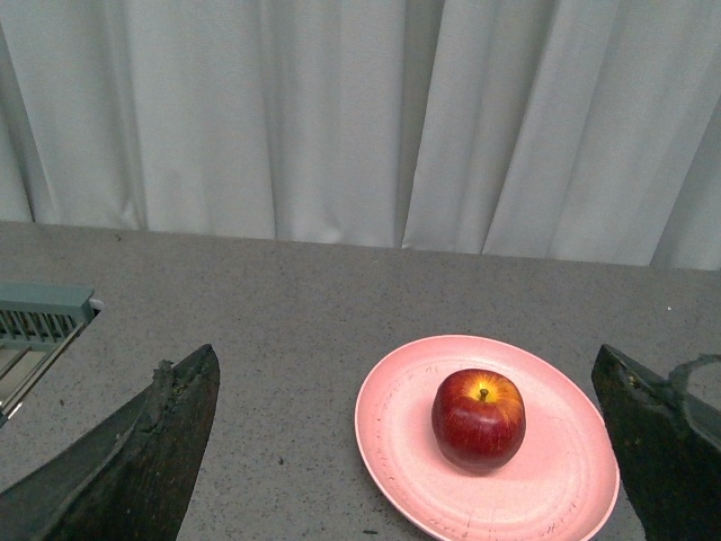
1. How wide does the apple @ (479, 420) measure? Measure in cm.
7.5
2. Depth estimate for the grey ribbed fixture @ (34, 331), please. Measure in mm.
579
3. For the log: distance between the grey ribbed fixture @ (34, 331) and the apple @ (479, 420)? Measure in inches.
22.3
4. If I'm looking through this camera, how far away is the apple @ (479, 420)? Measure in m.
0.350
